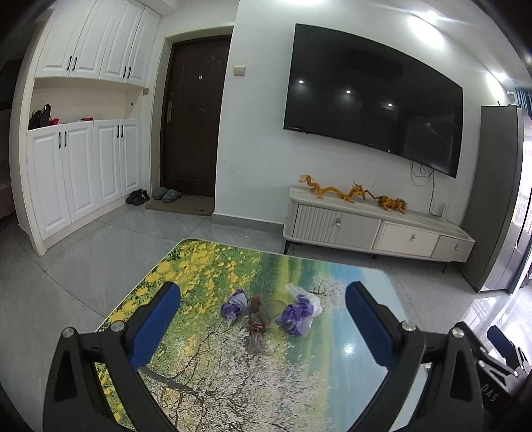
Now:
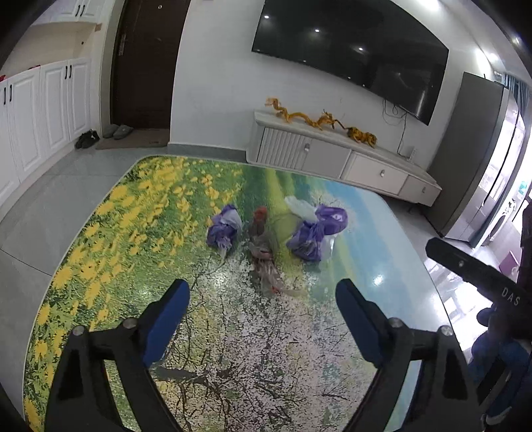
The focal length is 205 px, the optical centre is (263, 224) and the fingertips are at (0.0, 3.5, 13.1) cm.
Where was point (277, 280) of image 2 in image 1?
[261, 344]
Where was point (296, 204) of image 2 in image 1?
[293, 290]
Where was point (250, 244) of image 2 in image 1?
[249, 318]
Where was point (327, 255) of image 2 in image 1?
[305, 331]
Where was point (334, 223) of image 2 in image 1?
[306, 309]
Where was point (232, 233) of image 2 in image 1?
[237, 310]
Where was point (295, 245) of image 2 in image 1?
[280, 322]
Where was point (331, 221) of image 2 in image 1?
[303, 308]
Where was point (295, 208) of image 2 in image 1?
[292, 293]
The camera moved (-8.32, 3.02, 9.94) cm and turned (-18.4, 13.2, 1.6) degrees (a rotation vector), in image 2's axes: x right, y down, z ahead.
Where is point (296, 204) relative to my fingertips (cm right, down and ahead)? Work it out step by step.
Match in image 1: (293, 290)
Lens distortion: small
Without the rotation = (293, 290) rotated by (18.4, -13.2, -1.6) degrees = (246, 221)
Disparity in x = 246 - 296 = -50 px
Pixels from centre = 246 - 263 = -17 px
Depth = (focal length * move right - pixels from centre * move ahead) / disparity = (205 * (-8.32) - (-17) * 9.94) / (-50) = (-1705.6 - (-168.98)) / (-50) = -1536.62 / (-50) = 30.7 cm
Right of the camera = (x - centre x) * depth / focal length = (296 - 263) * 30.7 / 205 = 4.9 cm
Down from the camera = (y - centre y) * depth / focal length = (204 - 224) * 30.7 / 205 = -3.0 cm
Offset = (right, down, depth) - fingertips = (4.9, -3.0, 30.7) - (0.0, 3.5, 13.1) = (4.9, -6.5, 17.6) cm
Between the fingers? no
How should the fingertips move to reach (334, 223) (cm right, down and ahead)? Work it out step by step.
Match in image 1: (306, 309)
Lens distortion: small
Without the rotation = (306, 309) rotated by (18.4, -13.2, -1.6) degrees = (258, 237)
Disparity in x = 258 - 334 = -76 px
Pixels from centre = 258 - 263 = -5 px
Depth = (focal length * move right - pixels from centre * move ahead) / disparity = (205 * (-8.32) - (-5) * 9.94) / (-76) = (-1705.6 - (-49.7)) / (-76) = -1655.9 / (-76) = 21.8 cm
Right of the camera: about 8.0 cm
Down from the camera: about -0.1 cm
Offset = (right, down, depth) - fingertips = (8.0, -0.1, 21.8) - (0.0, 3.5, 13.1) = (8.0, -3.6, 8.7) cm
Between the fingers? no
